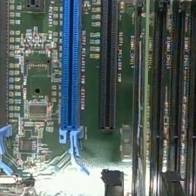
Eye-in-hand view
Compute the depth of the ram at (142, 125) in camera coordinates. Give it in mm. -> 192
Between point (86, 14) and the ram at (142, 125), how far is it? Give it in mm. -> 69
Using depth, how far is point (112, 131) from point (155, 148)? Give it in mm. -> 26
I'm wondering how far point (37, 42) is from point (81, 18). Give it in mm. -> 28
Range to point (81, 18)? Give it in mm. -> 191
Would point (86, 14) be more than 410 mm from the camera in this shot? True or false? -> False
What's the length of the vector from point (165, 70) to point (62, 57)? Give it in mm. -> 58
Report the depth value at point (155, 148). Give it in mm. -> 195
